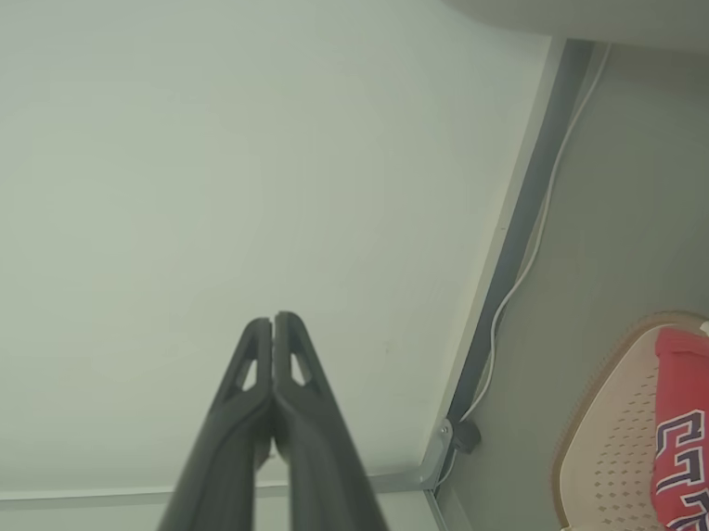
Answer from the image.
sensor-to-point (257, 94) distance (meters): 0.65
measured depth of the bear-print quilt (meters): not in this picture
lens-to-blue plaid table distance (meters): can't see any blue plaid table
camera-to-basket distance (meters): 0.56
